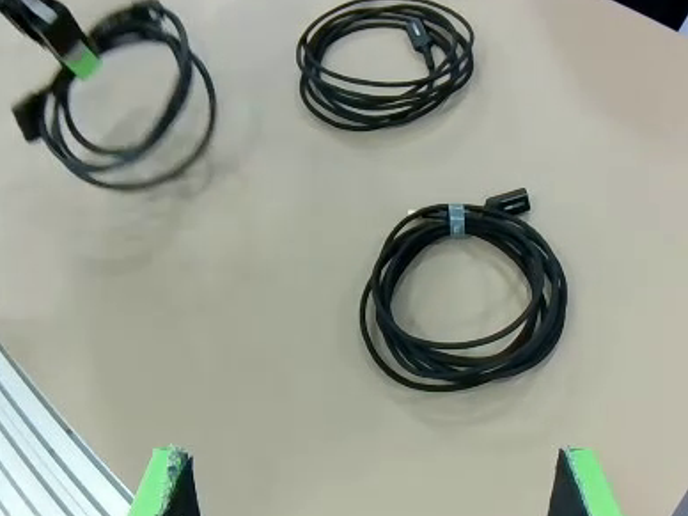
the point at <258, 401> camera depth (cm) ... 43.9
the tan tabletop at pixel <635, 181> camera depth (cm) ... 46.1
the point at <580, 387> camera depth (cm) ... 40.1
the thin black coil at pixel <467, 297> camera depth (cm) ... 44.5
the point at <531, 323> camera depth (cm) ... 41.5
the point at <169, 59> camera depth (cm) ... 61.6
